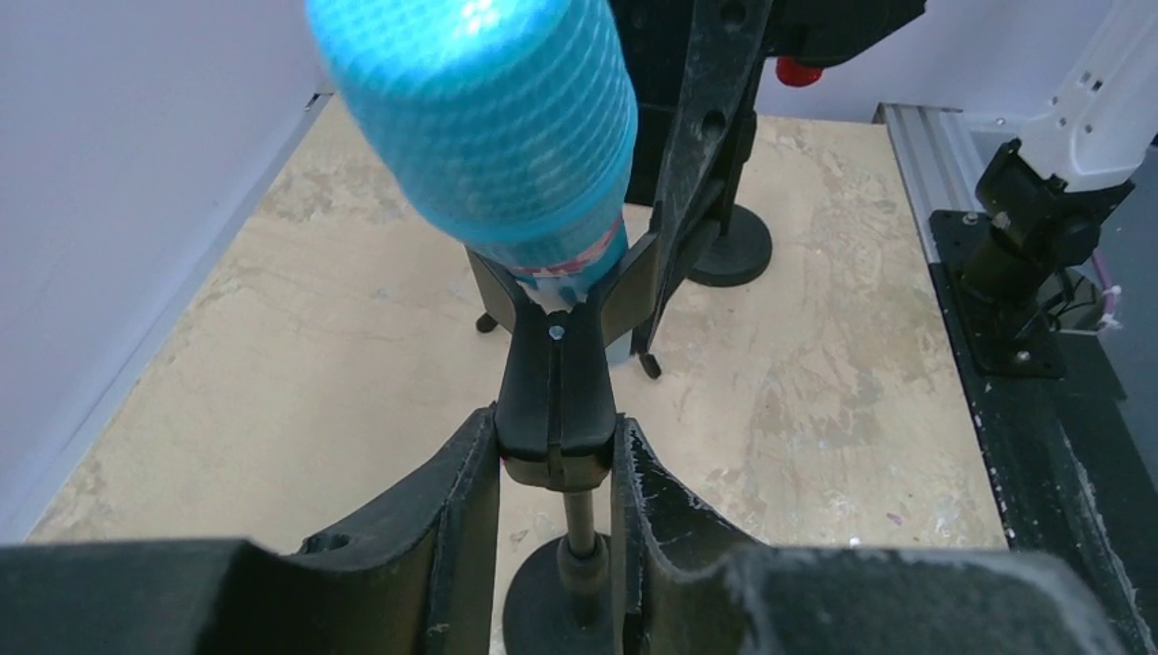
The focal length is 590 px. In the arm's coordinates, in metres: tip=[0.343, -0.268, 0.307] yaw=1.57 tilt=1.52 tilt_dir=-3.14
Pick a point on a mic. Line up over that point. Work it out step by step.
Mic: at (484, 82)
Going straight down, the gripper lands at: (556, 428)
Gap right in the picture ~ 0.000 m
Gap up in the picture ~ -0.008 m, ignoring height (the point only appears above the landing spot because of the viewpoint)
Picture right, in the arm's axes = (cos(yaw), sin(yaw)) = (cos(1.57), sin(1.57)) = (0.001, 1.000)
Picture up, in the arm's axes = (-sin(yaw), cos(yaw)) = (-1.000, 0.001)
Move = gap right * picture right + gap up * picture up = 0.000 * (0.001, 1.000) + (-0.008) * (-1.000, 0.001) = (0.008, 0.000) m
Target = tip + move = (0.343, -0.268) + (0.008, 0.000) = (0.351, -0.268) m
Length of the move = sqrt(0.008**2 + 0.000**2) = 0.008 m
Already lined up (within 0.02 m)? 0.008 < 0.02, so yes
